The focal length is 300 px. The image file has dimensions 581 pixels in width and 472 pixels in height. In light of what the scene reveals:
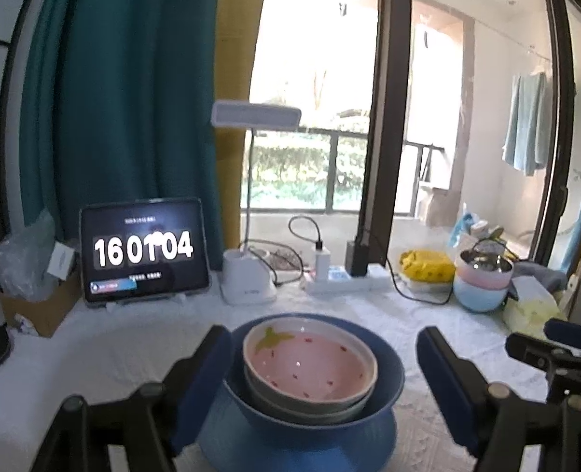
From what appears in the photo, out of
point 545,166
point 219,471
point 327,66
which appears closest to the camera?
point 219,471

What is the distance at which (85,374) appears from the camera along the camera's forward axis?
0.298 metres

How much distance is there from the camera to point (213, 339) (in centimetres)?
11.3

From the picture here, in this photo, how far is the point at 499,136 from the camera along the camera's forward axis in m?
2.124

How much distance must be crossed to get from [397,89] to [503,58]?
2398mm

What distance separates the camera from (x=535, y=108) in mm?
1272

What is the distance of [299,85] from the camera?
1830mm

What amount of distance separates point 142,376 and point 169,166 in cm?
37.7

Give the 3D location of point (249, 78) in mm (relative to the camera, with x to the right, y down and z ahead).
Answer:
(-83, -296, 500)

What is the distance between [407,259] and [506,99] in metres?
2.573

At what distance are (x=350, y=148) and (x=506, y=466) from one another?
2.319 meters

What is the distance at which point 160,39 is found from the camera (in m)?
0.422

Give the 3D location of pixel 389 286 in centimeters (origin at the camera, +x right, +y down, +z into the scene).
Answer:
(21.7, 11.1, 61.7)

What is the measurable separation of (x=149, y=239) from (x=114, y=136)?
0.215 m

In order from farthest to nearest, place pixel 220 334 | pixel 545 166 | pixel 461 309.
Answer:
pixel 545 166 > pixel 461 309 > pixel 220 334

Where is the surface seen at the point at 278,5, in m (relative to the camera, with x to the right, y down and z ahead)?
(-0.130, -1.587, 1.583)

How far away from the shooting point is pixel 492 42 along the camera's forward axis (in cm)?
179.3

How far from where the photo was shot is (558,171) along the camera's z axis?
0.808m

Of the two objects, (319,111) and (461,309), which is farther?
(319,111)

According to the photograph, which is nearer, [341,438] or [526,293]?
[341,438]

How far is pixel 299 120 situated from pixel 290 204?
5.842 feet

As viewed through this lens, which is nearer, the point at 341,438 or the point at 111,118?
the point at 341,438

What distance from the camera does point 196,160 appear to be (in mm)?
528
